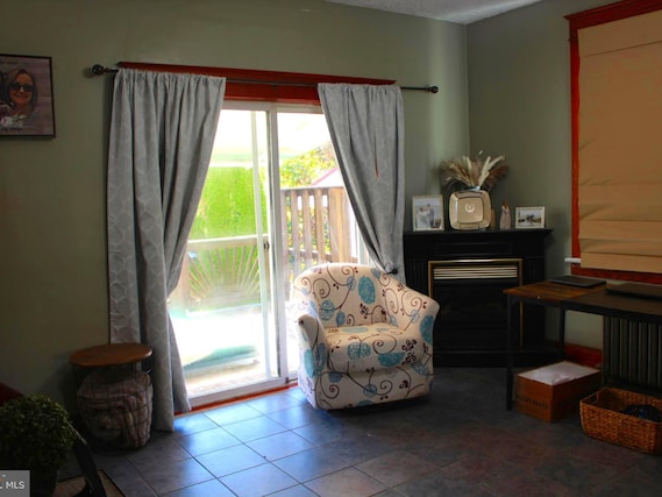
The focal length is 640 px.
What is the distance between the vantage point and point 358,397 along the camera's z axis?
12.1 feet

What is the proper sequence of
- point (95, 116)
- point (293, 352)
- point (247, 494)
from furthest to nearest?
point (293, 352) > point (95, 116) > point (247, 494)

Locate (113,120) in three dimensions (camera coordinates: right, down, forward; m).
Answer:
(-1.18, -0.70, 3.45)

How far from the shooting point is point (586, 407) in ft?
10.7

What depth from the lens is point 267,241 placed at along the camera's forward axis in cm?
419

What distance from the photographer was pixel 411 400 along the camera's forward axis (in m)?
3.89

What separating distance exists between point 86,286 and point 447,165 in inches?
108

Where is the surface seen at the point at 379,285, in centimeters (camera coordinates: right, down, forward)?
(32, 25, 425)

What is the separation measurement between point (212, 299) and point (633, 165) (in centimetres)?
275

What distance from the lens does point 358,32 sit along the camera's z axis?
4.42 m

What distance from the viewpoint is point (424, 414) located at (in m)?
3.67

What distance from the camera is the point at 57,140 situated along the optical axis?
132 inches

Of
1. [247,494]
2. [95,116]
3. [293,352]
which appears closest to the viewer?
[247,494]

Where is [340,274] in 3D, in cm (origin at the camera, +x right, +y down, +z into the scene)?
(6, 17, 416)

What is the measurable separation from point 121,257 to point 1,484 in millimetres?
1656

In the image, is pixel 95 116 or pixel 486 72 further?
pixel 486 72

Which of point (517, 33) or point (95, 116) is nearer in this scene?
point (95, 116)

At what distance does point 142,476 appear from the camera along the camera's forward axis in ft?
9.89

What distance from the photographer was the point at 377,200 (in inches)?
174

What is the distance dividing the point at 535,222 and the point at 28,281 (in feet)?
10.6

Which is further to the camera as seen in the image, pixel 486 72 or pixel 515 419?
pixel 486 72

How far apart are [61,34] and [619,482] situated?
3479 mm

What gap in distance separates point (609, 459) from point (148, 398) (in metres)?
2.30
